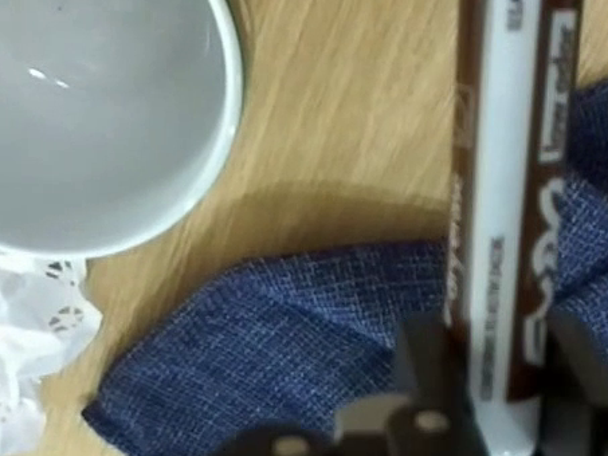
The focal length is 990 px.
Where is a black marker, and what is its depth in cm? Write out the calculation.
Pixel: (509, 148)
Edges: (453, 166), (563, 172)
Apparent size = √((563 − 453)² + (172 − 166)²) = 110 px
Real size ≈ 1.6 cm
Distance from the camera = focal length × real size / apparent size = 990 × 1.6 / 110 = 14.4 cm
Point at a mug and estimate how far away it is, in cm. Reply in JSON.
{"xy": [32, 54], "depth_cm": 35.9}
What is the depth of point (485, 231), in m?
0.144
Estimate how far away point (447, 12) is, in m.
0.352
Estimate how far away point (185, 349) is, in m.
0.420
